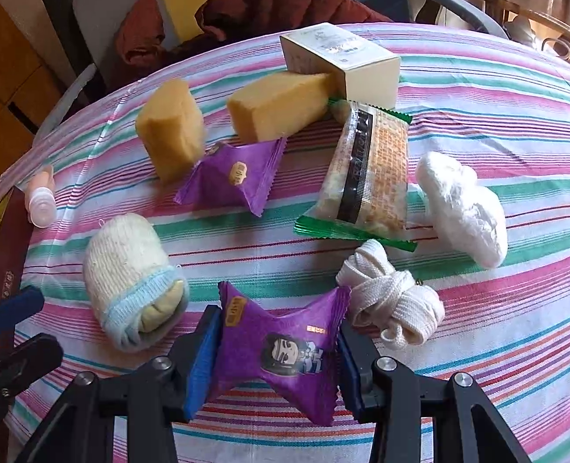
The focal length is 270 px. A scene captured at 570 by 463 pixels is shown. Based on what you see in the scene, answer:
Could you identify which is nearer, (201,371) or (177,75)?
(201,371)

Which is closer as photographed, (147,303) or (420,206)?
(147,303)

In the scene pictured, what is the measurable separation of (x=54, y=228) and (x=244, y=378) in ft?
0.918

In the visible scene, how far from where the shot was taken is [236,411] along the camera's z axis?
0.111m

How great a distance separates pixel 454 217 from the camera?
0.108 meters

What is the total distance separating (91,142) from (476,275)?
0.422 m

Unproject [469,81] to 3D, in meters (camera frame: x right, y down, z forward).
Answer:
(0.190, -0.155, 0.195)

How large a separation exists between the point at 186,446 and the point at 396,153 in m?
0.204

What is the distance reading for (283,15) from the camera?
1.238 ft

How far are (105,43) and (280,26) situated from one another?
0.765m

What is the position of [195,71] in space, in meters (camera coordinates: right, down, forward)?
(-0.114, -0.210, 0.290)

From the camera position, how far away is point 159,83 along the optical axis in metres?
0.300

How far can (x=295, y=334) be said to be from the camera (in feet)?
0.300

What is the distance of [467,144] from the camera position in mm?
162

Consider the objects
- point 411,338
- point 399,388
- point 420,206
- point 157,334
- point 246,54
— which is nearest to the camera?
point 399,388

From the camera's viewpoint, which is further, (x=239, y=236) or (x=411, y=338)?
(x=239, y=236)

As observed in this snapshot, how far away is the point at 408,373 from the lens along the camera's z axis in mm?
70

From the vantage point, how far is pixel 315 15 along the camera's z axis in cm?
36.6

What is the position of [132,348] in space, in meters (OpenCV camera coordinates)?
(-0.081, 0.062, 0.117)

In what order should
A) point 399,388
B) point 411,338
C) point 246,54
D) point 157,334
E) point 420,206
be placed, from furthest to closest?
point 246,54 → point 420,206 → point 157,334 → point 411,338 → point 399,388

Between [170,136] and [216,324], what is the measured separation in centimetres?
12.0

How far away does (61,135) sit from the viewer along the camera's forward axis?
35.0 cm

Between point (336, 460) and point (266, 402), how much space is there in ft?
0.153
